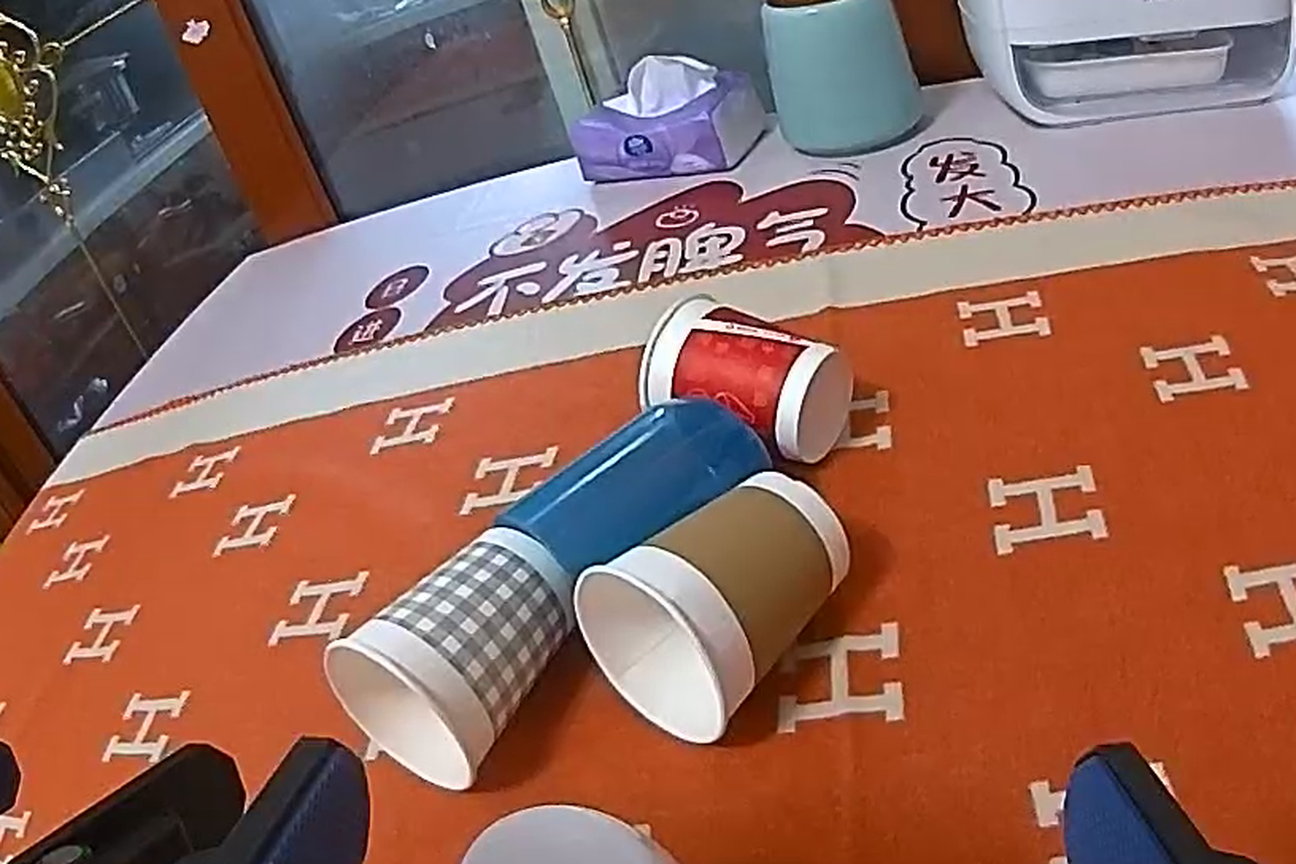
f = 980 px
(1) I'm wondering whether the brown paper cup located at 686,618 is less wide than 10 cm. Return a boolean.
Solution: true
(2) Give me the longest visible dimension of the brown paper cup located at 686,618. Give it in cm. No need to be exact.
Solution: about 11 cm
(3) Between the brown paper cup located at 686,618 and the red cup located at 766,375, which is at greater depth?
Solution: the red cup
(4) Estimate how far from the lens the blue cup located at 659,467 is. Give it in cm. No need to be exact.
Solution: about 40 cm
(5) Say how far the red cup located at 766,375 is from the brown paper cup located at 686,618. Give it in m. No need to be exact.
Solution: about 0.15 m
